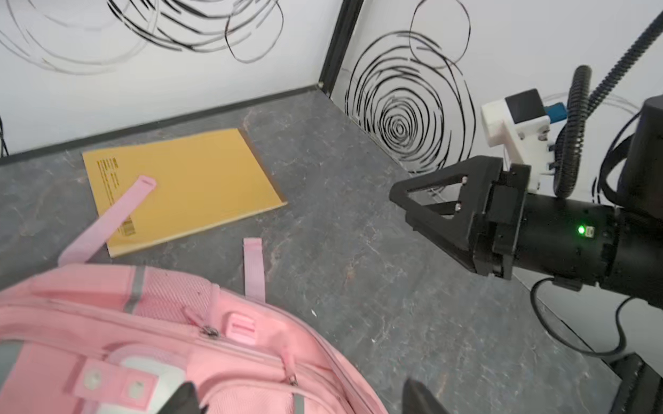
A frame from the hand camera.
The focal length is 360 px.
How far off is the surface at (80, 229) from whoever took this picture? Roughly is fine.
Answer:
429 mm.
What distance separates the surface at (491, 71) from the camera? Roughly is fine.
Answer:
606 mm.
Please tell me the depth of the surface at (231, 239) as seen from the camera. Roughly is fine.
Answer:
490 mm.
